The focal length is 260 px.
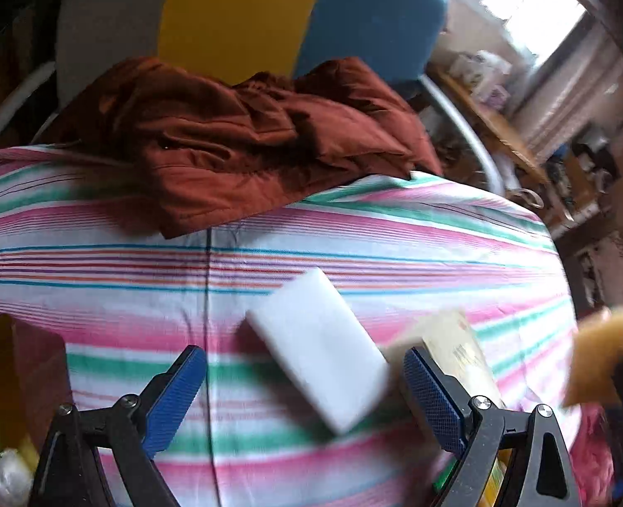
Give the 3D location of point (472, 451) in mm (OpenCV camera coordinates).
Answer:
(44, 51, 42)

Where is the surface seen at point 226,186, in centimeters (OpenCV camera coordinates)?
(-5.8, -4.6, 16.5)

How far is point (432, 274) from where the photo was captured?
229 mm

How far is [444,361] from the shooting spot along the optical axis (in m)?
0.135

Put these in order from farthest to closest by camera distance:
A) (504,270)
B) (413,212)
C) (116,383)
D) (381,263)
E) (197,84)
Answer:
(504,270) > (413,212) > (381,263) > (197,84) > (116,383)

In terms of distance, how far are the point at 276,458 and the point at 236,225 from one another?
16.5cm

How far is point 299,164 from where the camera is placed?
0.205 metres

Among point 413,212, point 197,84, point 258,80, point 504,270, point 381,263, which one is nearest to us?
point 197,84

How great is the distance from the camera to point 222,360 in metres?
0.139

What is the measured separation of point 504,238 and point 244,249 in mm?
381

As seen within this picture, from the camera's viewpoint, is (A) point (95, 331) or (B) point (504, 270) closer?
(A) point (95, 331)

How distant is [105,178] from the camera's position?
0.163m

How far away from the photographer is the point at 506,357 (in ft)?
0.725

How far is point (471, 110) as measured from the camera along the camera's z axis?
2.064 ft

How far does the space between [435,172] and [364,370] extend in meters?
0.403

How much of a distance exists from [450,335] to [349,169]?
0.515 feet

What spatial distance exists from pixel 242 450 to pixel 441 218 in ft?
0.973

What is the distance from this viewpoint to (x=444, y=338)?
5.58 inches

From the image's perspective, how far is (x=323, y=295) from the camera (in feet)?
0.528

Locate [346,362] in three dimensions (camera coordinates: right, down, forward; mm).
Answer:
(22, 66, 146)

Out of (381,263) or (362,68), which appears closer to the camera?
(381,263)

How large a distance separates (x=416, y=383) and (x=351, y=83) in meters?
0.455
